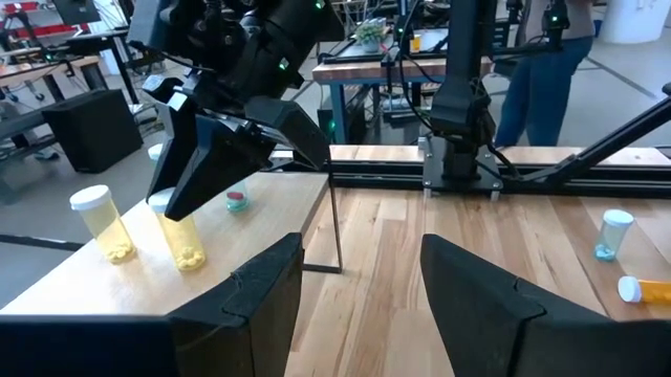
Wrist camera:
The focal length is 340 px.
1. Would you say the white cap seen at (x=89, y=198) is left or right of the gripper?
left
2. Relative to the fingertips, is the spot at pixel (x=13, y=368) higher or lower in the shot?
lower
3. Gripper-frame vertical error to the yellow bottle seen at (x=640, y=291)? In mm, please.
162 mm down
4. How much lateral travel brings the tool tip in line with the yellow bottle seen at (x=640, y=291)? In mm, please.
303 mm to the right
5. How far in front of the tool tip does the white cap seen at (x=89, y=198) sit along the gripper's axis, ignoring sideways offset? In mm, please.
143 mm
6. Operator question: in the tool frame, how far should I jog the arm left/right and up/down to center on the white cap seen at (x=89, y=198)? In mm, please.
200 mm to the left and 38 mm down
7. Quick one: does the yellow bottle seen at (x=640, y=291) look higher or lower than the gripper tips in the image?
lower
